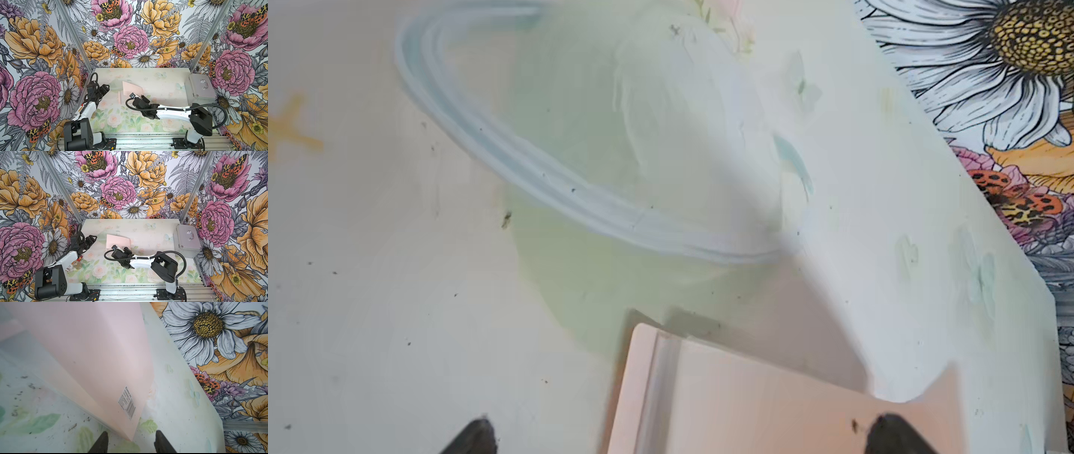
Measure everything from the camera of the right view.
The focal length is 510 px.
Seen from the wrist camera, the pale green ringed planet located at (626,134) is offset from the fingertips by 0.03 m to the left.
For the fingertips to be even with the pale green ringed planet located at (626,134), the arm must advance 0.17 m.
